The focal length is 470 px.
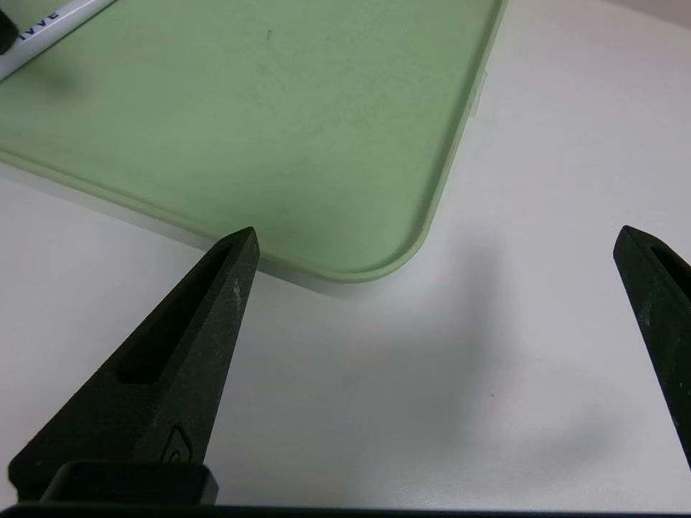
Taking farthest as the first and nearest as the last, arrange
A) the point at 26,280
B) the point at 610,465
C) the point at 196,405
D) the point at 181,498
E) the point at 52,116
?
the point at 52,116 → the point at 26,280 → the point at 610,465 → the point at 196,405 → the point at 181,498

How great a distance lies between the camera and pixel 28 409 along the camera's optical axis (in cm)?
18.1

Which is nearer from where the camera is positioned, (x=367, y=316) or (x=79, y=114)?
(x=367, y=316)

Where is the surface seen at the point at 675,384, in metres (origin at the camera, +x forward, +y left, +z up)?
(0.084, -0.065, -0.025)

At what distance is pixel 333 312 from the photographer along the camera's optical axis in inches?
7.67

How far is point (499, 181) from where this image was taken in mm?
218

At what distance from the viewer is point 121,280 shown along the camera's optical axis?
0.652 ft

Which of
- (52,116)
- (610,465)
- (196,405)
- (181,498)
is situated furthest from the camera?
(52,116)

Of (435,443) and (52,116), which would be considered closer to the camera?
(435,443)

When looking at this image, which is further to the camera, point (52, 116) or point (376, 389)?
point (52, 116)

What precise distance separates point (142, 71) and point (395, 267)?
0.155 meters

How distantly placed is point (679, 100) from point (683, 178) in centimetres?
5.1

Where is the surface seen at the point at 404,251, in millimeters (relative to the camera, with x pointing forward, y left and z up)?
(200, -26, 3)

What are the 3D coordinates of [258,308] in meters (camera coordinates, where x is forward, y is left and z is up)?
(0.195, 0.035, -0.020)

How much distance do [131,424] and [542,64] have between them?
0.844 ft

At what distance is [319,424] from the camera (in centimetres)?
17.9

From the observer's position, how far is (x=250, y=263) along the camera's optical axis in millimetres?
117

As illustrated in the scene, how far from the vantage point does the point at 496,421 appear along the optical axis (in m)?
0.179

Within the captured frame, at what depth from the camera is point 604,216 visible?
0.695 feet

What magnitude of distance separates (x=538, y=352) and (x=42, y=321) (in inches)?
7.80

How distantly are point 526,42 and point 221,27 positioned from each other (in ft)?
0.532

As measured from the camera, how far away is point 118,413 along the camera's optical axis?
0.071 metres

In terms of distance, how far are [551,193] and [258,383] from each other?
0.158 meters
